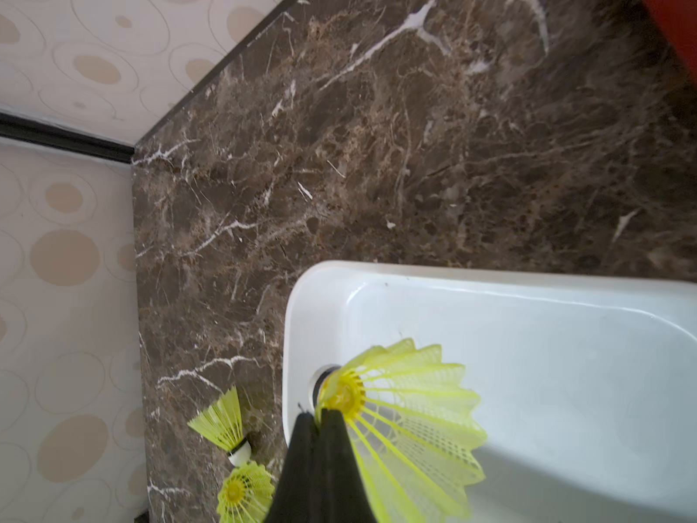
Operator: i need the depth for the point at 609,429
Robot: ~6.9 inches
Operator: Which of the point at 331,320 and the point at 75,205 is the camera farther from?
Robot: the point at 75,205
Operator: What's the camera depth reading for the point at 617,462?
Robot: ~6.9 inches
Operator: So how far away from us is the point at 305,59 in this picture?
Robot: ~11.8 inches
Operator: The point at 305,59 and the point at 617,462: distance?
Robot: ~14.8 inches
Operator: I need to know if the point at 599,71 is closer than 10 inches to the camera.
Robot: yes
